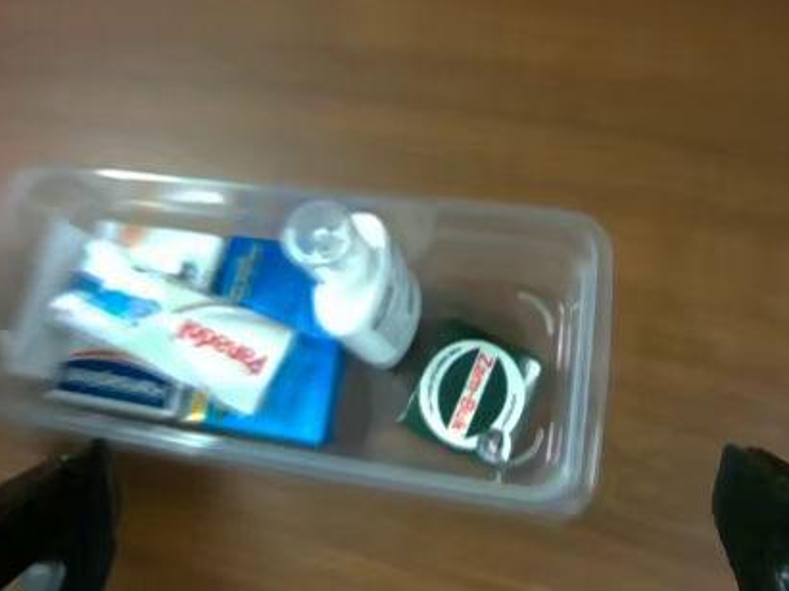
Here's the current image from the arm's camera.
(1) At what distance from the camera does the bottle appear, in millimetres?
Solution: 248 mm.
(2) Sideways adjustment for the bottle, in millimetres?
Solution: Left by 39 mm.
